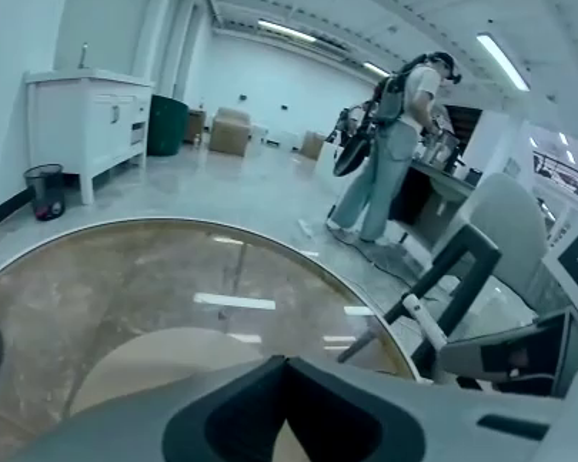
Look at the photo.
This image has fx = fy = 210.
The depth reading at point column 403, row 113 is 1.29 m.
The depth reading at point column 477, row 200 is 0.44 m.
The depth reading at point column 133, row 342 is 0.36 m.
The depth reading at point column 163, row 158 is 2.20 m.
